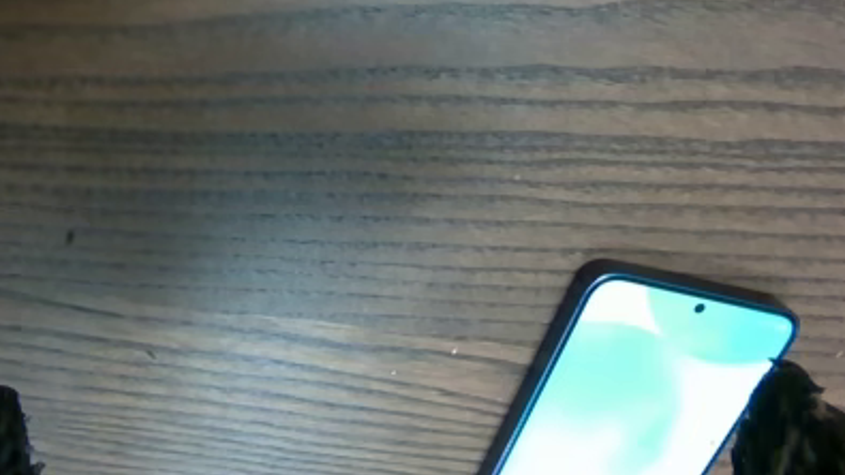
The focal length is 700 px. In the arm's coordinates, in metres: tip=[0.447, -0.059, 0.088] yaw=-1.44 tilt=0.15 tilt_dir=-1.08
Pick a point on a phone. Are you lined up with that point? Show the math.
Phone: at (666, 341)
Spot straight below the gripper: (310, 171)
Offset right in the picture ≈ 0.106 m
Offset up in the picture ≈ -0.057 m
Picture right, in the arm's axes = (cos(yaw), sin(yaw)) = (cos(-1.44), sin(-1.44)) = (0.130, -0.991)
Picture up, in the arm's axes = (-sin(yaw), cos(yaw)) = (0.991, 0.130)
Move = offset right × picture right + offset up × picture up = 0.106 × (0.130, -0.991) + (-0.057) × (0.991, 0.130) = (-0.043, -0.112) m
New position = tip + move = (0.447, -0.059) + (-0.043, -0.112) = (0.404, -0.171) m
Length of the move = √((-0.043)² + (-0.112)²) = 0.120 m
Lined up (within 0.02 m)? 0.120 ≥ 0.02, so no
